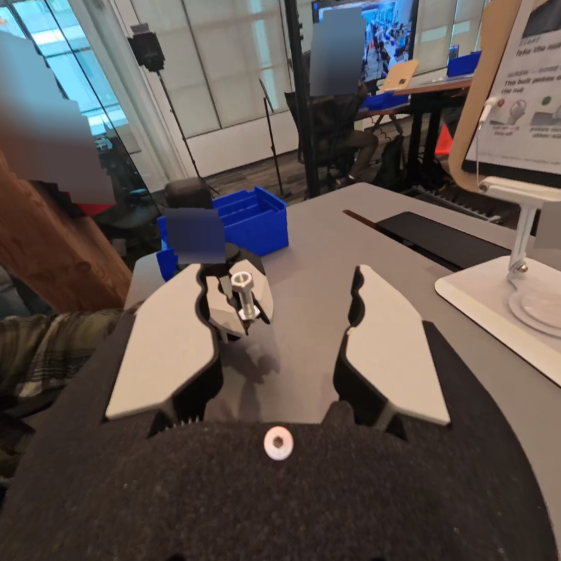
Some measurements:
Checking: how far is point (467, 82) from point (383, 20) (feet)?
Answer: 10.8 feet.
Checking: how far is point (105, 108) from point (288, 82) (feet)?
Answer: 10.3 feet.
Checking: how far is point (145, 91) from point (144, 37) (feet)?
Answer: 4.9 feet.
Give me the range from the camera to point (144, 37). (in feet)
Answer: 7.7 feet.
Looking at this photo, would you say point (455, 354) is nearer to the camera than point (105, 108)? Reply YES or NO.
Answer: YES.
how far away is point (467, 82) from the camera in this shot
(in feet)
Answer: 4.4 feet.
